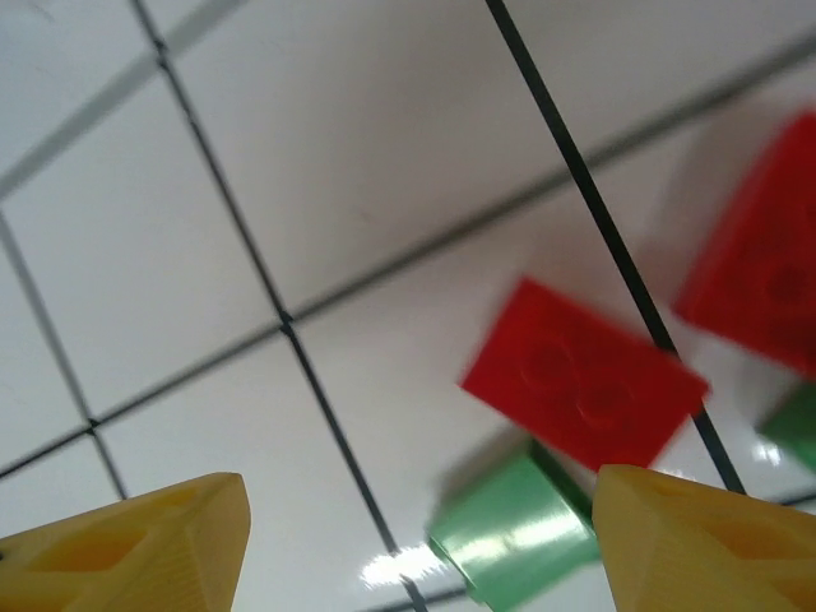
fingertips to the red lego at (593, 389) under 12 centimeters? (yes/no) yes
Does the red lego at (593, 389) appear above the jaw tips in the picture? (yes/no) yes
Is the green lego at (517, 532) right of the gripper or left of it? right
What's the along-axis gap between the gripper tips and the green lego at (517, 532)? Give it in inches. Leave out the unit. 1.1
